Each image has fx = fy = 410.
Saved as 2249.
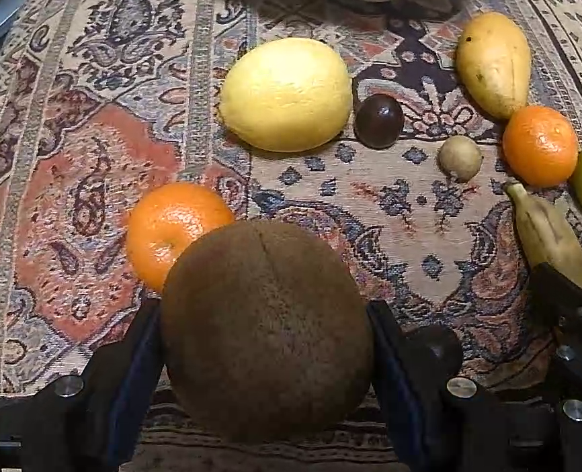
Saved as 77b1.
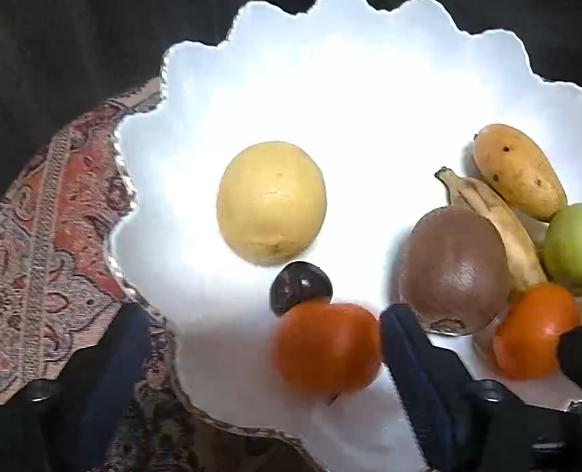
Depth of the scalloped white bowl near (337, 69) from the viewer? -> Around 254 millimeters.
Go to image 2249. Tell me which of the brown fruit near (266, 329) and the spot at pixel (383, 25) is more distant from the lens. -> I'd go with the spot at pixel (383, 25).
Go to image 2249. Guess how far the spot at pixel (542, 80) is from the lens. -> Estimated at 238 millimeters.
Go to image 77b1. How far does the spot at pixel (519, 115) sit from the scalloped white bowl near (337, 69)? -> Around 128 millimeters.
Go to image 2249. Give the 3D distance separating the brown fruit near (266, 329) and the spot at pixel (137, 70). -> It comes to 198 millimeters.
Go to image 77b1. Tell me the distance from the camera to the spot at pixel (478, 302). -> The spot at pixel (478, 302) sits about 170 millimeters away.
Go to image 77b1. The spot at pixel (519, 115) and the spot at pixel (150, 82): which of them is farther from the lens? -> The spot at pixel (150, 82) sits farther back.
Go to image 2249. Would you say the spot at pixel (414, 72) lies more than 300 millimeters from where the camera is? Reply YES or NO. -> NO
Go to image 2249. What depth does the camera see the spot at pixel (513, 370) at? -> 172 millimeters, roughly.
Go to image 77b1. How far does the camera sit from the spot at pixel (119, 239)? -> Maybe 153 millimeters.
